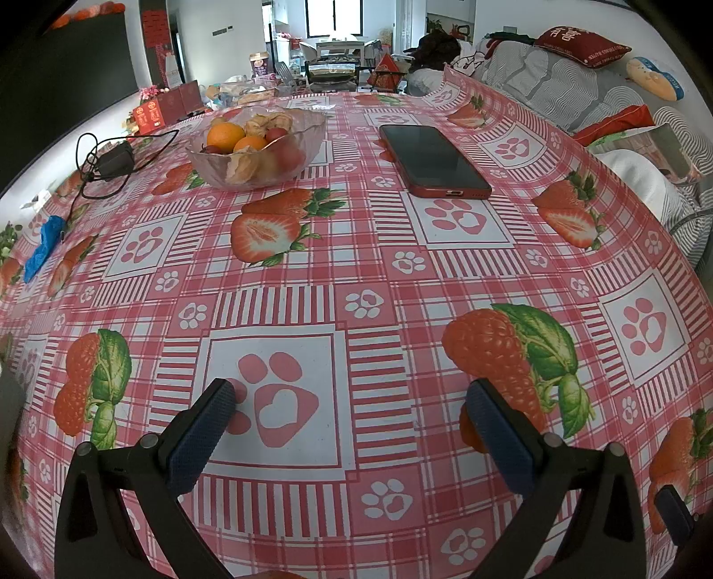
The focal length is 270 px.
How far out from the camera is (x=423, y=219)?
0.598 feet

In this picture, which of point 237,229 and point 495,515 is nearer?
point 495,515

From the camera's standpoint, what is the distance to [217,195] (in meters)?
0.211

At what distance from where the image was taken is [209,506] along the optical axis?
0.262 feet

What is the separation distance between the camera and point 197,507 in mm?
79

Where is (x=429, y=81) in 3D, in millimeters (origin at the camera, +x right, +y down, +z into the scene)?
(588, -1641, 1459)

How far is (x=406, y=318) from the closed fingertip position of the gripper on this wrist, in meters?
0.040

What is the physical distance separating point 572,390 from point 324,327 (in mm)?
139

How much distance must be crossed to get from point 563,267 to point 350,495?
198mm

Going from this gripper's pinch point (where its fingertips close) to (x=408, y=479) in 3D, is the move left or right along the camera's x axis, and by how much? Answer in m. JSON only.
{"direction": "right", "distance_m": 0.024}

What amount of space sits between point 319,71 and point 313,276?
2.929 feet

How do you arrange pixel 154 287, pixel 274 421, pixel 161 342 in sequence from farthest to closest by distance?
pixel 154 287, pixel 161 342, pixel 274 421

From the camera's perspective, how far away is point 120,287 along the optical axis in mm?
151

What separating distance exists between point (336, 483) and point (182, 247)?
18.0 cm

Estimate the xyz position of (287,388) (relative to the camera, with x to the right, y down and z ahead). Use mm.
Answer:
(-27, 37, 114)

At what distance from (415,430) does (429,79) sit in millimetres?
2254

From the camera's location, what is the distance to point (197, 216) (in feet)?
0.634

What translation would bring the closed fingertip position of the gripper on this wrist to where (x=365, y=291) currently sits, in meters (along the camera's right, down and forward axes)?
(0.009, -0.041, 0.014)

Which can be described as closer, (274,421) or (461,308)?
(274,421)

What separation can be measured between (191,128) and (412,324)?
531 mm

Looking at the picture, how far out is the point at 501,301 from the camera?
0.140 m

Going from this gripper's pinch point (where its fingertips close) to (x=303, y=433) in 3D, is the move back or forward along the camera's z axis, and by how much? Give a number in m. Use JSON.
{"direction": "back", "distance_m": 0.028}

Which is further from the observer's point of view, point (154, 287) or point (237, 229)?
point (237, 229)

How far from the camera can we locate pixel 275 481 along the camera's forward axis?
0.090 m

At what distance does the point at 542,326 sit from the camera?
5.04 inches

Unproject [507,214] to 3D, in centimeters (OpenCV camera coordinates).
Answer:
(12.9, -7.4, 18.9)

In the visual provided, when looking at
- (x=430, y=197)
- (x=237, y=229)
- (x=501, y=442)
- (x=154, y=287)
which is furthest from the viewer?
(x=430, y=197)
